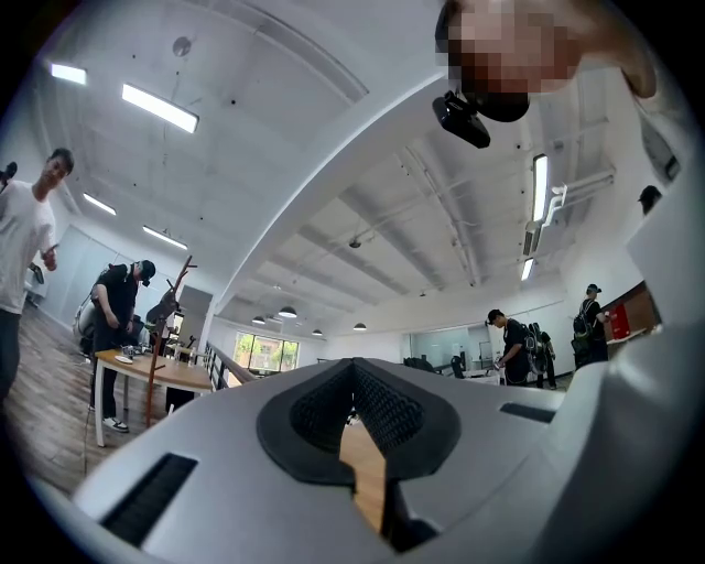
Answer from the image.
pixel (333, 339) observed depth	23 ft
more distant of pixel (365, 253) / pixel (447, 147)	Pixel (365, 253)
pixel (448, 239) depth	11 ft
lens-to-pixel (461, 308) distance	17 ft
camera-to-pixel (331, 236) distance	12 ft
